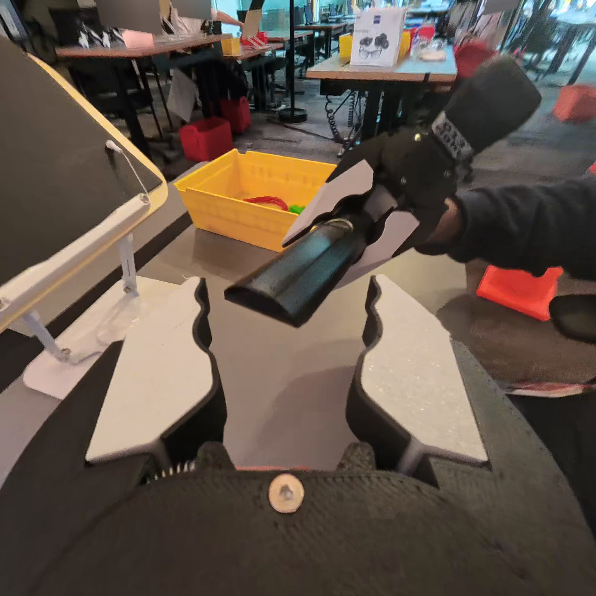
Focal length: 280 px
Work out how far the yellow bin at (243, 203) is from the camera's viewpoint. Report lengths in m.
0.495 m

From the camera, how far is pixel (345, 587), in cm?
3.9 cm

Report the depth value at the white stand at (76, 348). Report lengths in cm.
39.7 cm

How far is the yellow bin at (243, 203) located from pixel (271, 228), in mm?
65 mm

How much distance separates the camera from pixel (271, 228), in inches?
20.1 in

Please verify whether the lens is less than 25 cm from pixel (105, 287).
No

